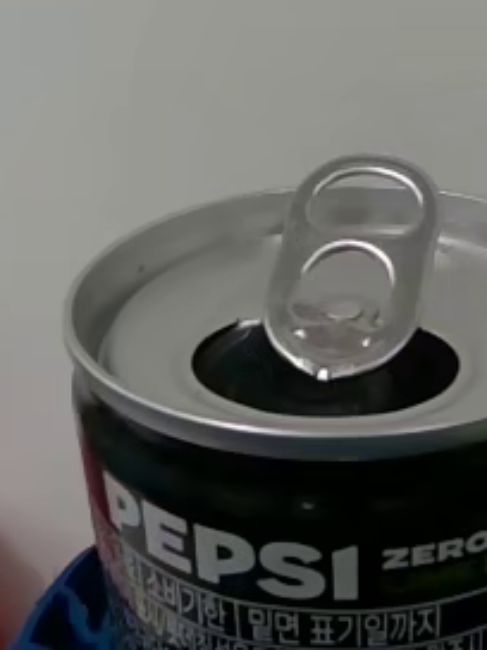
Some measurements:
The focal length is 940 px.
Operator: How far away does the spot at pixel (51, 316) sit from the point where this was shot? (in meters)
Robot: Approximately 0.302 m
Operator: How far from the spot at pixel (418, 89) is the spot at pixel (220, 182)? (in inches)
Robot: Approximately 2.5 in
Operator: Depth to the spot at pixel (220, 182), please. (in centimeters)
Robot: Approximately 23.9 cm
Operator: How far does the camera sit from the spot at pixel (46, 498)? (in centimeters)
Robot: Approximately 35.1 cm
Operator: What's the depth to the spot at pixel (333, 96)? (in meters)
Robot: Approximately 0.209 m
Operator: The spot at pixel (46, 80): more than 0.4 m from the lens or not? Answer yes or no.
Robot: No
